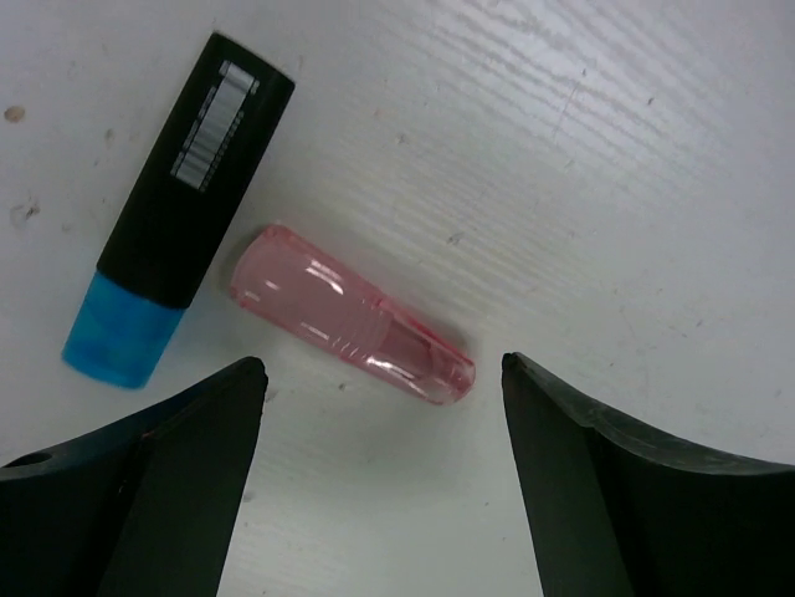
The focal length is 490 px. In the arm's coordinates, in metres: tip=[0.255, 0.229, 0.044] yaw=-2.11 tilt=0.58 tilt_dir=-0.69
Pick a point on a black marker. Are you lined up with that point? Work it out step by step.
Black marker: pixel (208, 149)
Going straight down, the gripper lands at: (381, 355)
Gap right in the image ~ -0.045 m
Gap up in the image ~ 0.063 m
Image right, in the arm's axes = (cos(yaw), sin(yaw)) = (cos(-2.11), sin(-2.11)) = (-0.513, -0.858)
Image up, in the arm's axes = (-sin(yaw), cos(yaw)) = (0.858, -0.513)
Move = gap right * image right + gap up * image up = -0.045 * (-0.513, -0.858) + 0.063 * (0.858, -0.513) = (0.077, 0.006) m
Target = tip + move = (0.255, 0.229) + (0.077, 0.006) = (0.332, 0.235) m
Distance to move = sqrt(0.077**2 + 0.006**2) = 0.077 m
Lined up (within 0.02 m)? 0.077 >= 0.02, so no
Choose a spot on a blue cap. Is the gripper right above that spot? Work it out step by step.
Blue cap: pixel (119, 335)
Going straight down, the gripper lands at: (381, 355)
Gap right in the image ~ -0.076 m
Gap up in the image ~ 0.013 m
Image right, in the arm's axes = (cos(yaw), sin(yaw)) = (cos(-2.11), sin(-2.11)) = (-0.513, -0.858)
Image up, in the arm's axes = (-sin(yaw), cos(yaw)) = (0.858, -0.513)
Move = gap right * image right + gap up * image up = -0.076 * (-0.513, -0.858) + 0.013 * (0.858, -0.513) = (0.050, 0.059) m
Target = tip + move = (0.255, 0.229) + (0.050, 0.059) = (0.305, 0.288) m
Distance to move = sqrt(0.050**2 + 0.059**2) = 0.077 m
Lined up (within 0.02 m)? 0.077 >= 0.02, so no
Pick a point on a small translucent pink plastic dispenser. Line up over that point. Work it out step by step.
Small translucent pink plastic dispenser: pixel (288, 282)
Going straight down, the gripper lands at: (381, 355)
Gap right in the image ~ -0.027 m
Gap up in the image ~ 0.025 m
Image right, in the arm's axes = (cos(yaw), sin(yaw)) = (cos(-2.11), sin(-2.11)) = (-0.513, -0.858)
Image up, in the arm's axes = (-sin(yaw), cos(yaw)) = (0.858, -0.513)
Move = gap right * image right + gap up * image up = -0.027 * (-0.513, -0.858) + 0.025 * (0.858, -0.513) = (0.035, 0.010) m
Target = tip + move = (0.255, 0.229) + (0.035, 0.010) = (0.290, 0.239) m
Distance to move = sqrt(0.035**2 + 0.010**2) = 0.036 m
Lined up already (within 0.02 m)? 0.036 >= 0.02, so no
